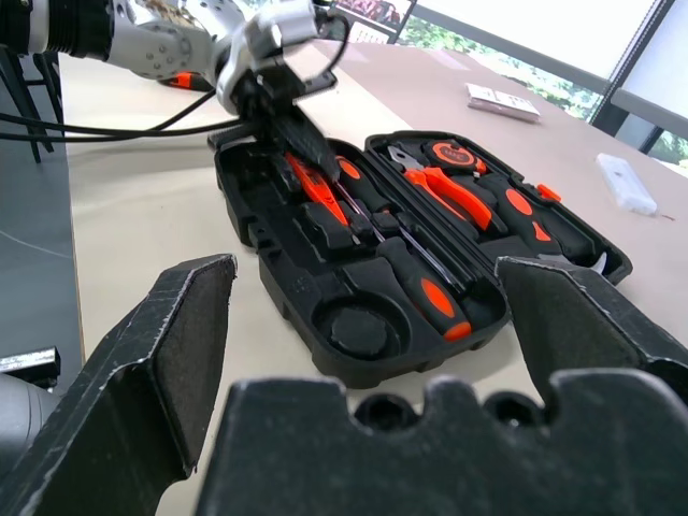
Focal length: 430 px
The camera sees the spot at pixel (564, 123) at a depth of 28.4 inches.
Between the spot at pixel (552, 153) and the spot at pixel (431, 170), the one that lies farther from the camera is the spot at pixel (552, 153).
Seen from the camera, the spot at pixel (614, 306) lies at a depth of 2.6 inches.
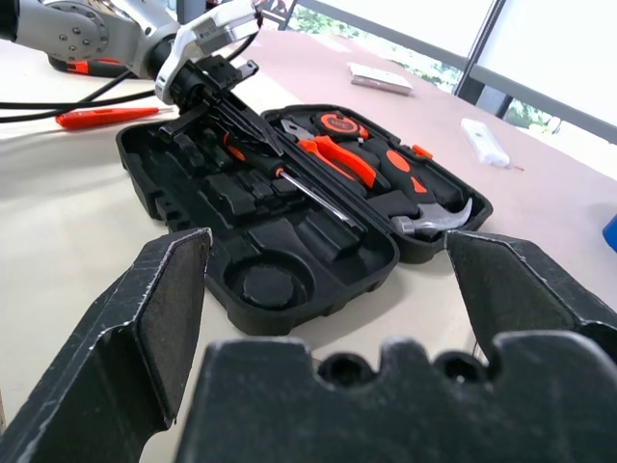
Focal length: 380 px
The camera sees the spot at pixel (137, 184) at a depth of 11.1 inches.
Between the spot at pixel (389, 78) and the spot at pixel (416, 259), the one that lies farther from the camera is the spot at pixel (389, 78).
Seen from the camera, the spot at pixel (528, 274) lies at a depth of 2.7 inches.
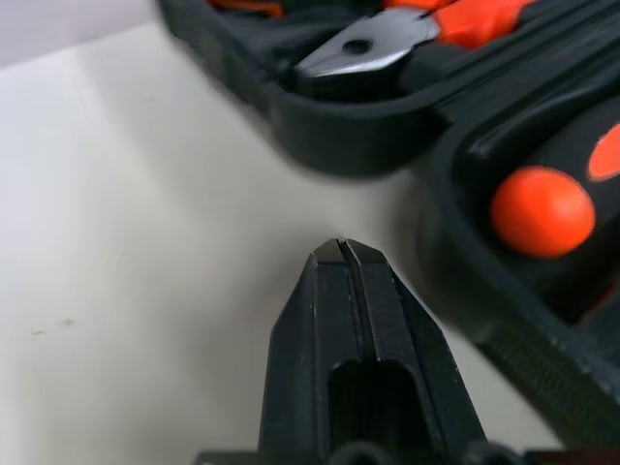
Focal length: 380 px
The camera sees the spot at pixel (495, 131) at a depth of 3.7 inches.
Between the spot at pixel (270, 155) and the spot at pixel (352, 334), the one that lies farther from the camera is the spot at pixel (270, 155).
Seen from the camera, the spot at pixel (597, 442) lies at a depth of 2.8 inches.
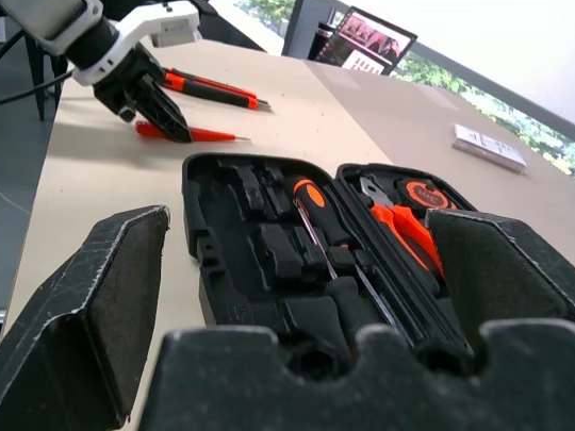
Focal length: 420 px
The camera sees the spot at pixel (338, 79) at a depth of 29.7 inches.
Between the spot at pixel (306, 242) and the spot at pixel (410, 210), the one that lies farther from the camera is the spot at pixel (410, 210).
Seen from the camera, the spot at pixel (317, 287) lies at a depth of 11.4 inches.
